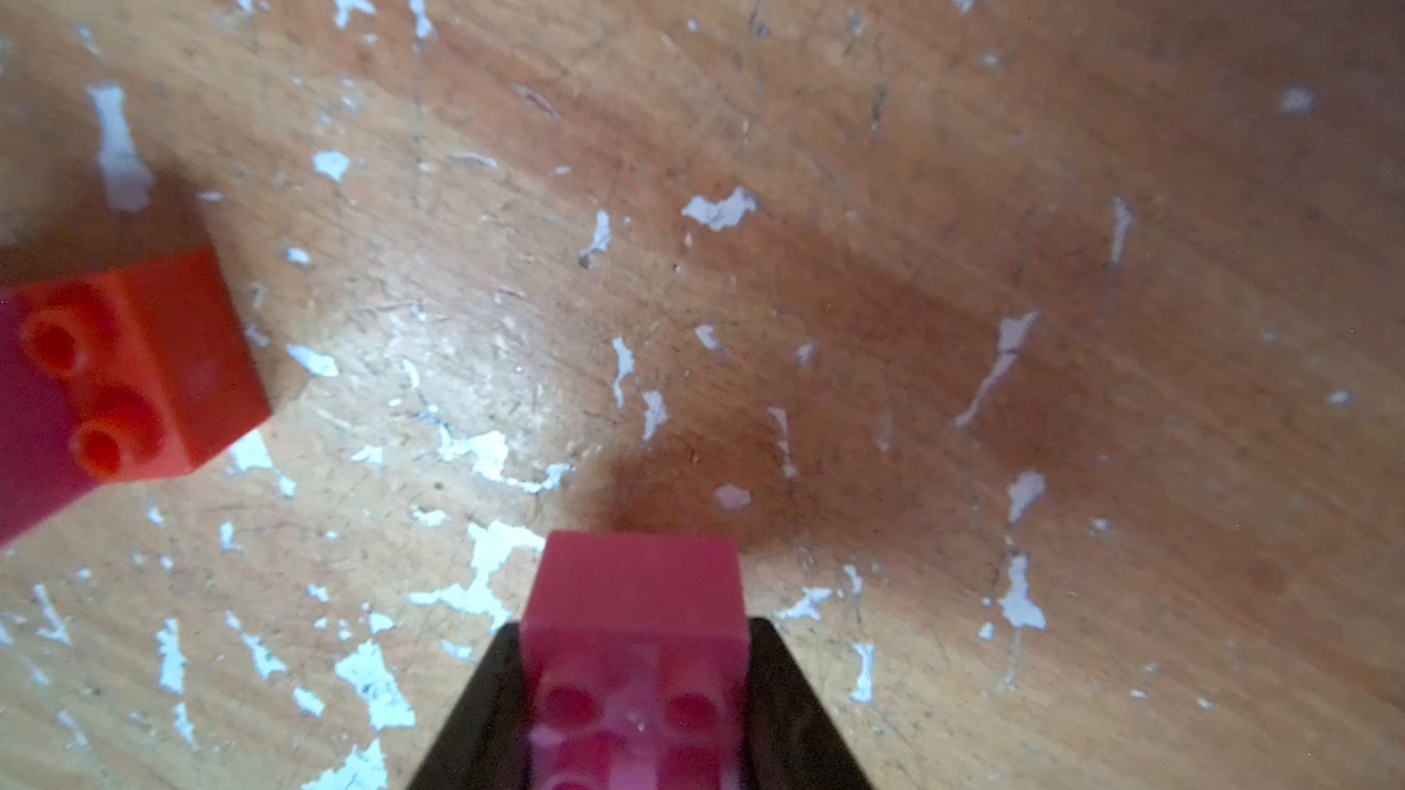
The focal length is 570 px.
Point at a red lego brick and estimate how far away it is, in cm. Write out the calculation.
Location: (633, 620)
Edge pixels: (526, 675), (744, 686)
Size in the image = sqrt((744 - 526)**2 + (686 - 675)**2) = 218 px
Real size ~ 3.0 cm
Depth = focal length * real size / size in the image = 570 * 3.0 / 218 = 7.8 cm
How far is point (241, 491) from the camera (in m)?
0.118
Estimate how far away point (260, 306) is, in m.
0.106
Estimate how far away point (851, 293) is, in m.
0.098
